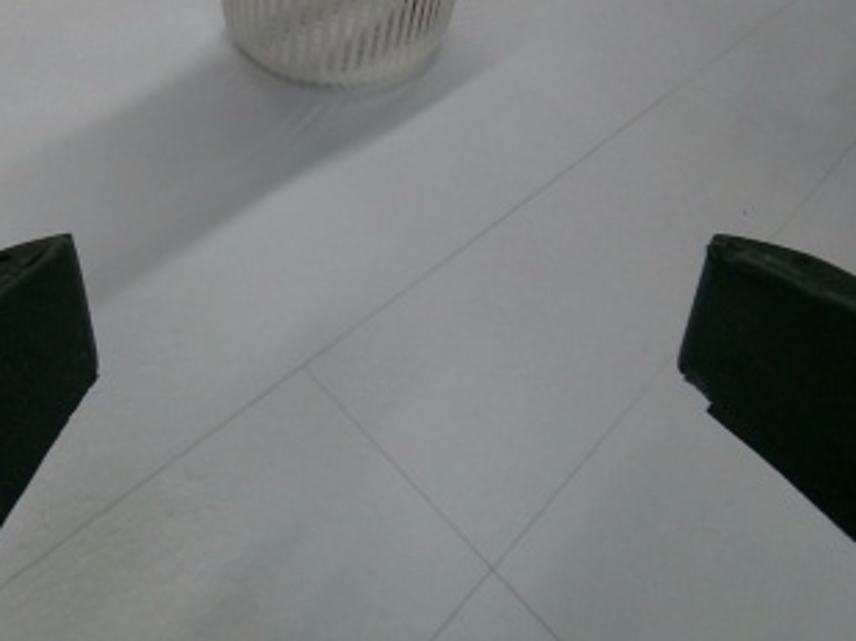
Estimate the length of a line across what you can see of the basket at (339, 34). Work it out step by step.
True span ~ 11.1 cm
Edge pixels: (227, 34), (444, 34)
Span in pixels = 444 - 227 = 217 px
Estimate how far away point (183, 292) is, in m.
0.23
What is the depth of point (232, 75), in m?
0.30
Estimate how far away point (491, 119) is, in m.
0.31
